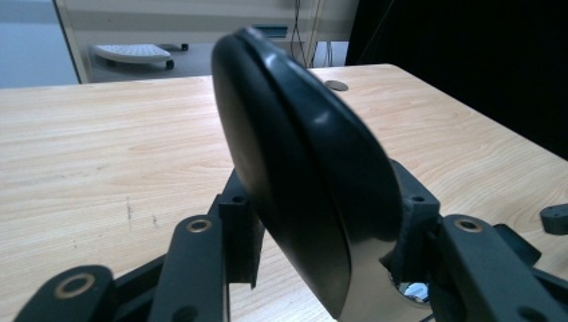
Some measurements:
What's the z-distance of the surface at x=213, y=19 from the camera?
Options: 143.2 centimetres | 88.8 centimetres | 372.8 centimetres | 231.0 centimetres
143.2 centimetres

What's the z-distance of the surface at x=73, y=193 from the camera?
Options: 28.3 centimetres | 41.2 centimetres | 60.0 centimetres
28.3 centimetres

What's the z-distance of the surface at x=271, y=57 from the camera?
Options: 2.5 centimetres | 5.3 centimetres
5.3 centimetres

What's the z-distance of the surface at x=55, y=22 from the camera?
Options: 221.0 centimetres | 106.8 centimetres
106.8 centimetres

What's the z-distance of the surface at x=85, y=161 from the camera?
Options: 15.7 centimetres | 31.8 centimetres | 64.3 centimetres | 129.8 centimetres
31.8 centimetres

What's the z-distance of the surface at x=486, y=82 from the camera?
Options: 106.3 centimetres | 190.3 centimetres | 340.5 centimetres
106.3 centimetres

